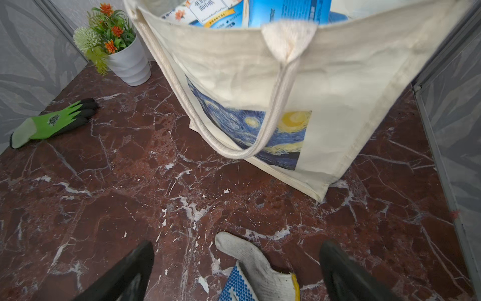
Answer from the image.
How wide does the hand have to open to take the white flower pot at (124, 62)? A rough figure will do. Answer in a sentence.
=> The width across the white flower pot at (124, 62) works out to 11 cm.
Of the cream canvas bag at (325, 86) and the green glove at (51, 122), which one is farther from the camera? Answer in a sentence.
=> Looking at the green glove at (51, 122) and the cream canvas bag at (325, 86), the one further back is the green glove.
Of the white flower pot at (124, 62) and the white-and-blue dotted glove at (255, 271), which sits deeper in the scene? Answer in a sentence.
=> Checking the white flower pot at (124, 62) against the white-and-blue dotted glove at (255, 271), the farther from the camera turns out to be the white flower pot.
